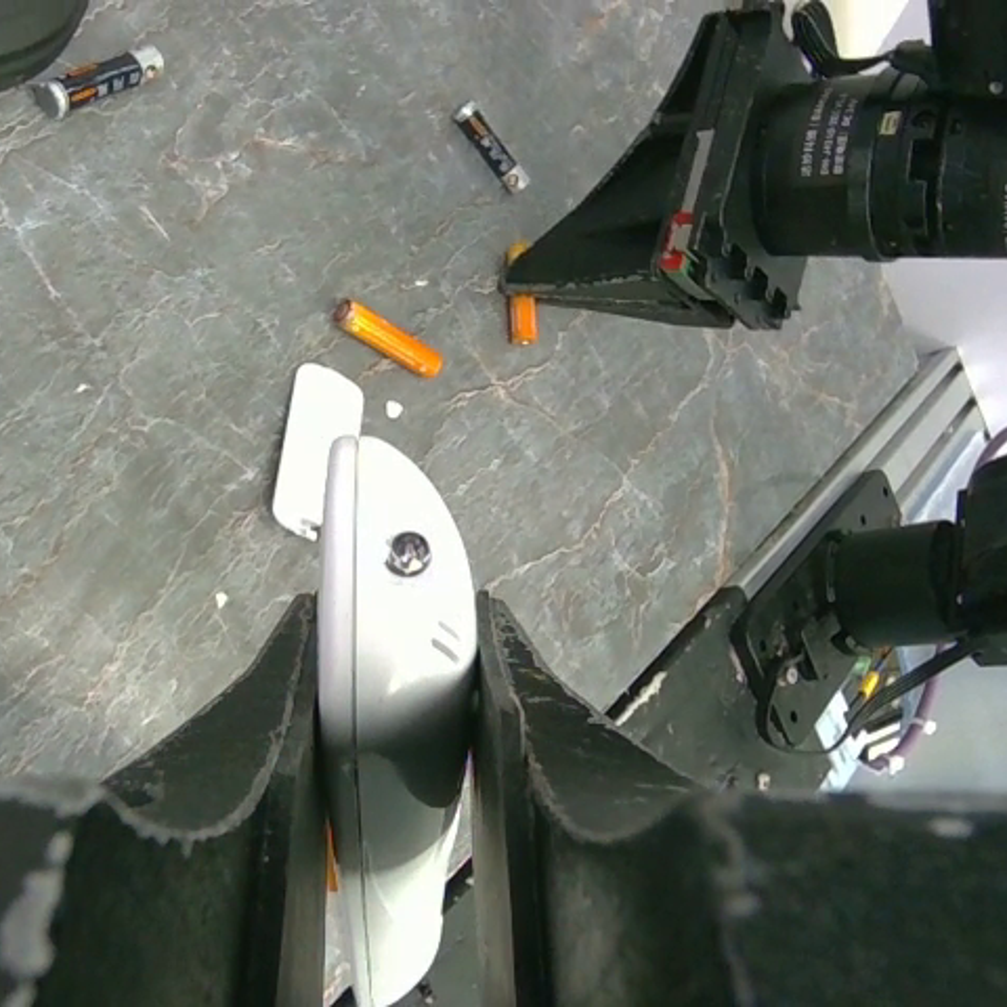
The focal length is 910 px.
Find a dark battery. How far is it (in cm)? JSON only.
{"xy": [468, 120], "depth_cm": 37.4}
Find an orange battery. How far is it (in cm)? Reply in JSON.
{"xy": [401, 347], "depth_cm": 32.5}
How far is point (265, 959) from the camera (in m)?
0.058
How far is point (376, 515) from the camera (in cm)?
10.8
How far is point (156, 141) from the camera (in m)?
0.286
